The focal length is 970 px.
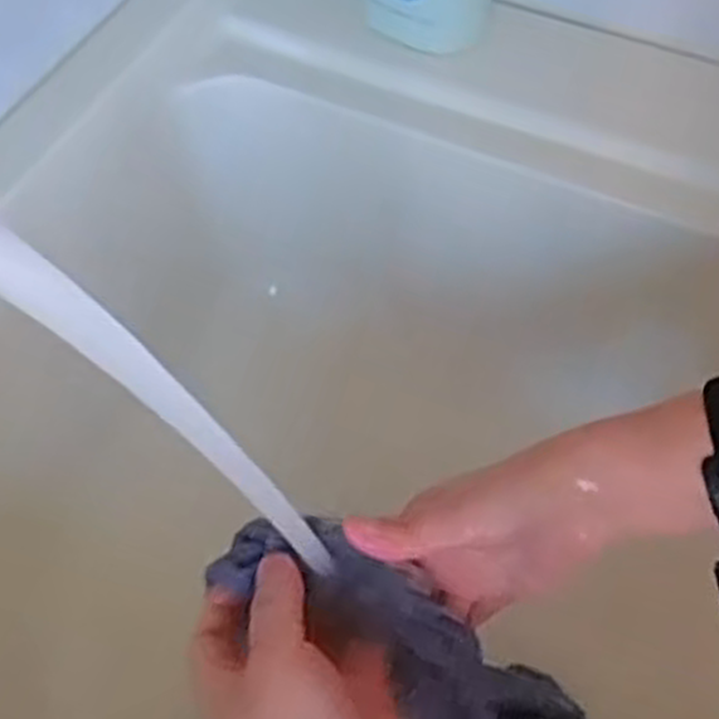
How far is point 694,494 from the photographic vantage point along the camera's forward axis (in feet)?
1.346

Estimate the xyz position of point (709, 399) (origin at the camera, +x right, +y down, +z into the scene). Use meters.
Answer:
(0.152, 0.017, 0.414)

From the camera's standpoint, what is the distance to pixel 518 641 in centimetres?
60.9

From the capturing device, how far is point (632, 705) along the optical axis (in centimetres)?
57.7

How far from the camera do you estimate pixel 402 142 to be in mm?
601

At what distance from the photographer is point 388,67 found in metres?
0.621

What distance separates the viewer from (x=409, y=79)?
2.016 feet

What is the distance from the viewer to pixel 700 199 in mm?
555

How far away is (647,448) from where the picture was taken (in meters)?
0.417

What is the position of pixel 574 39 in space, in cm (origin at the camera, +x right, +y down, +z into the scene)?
(14.6, -21.7, 62.4)

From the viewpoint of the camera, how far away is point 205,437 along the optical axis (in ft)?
1.078

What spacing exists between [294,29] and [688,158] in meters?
0.277

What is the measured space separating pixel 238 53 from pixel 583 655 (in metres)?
0.436

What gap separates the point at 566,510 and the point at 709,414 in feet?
0.245

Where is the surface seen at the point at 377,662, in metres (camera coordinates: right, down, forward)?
(0.009, 0.129, 0.441)

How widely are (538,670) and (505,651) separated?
0.87 inches
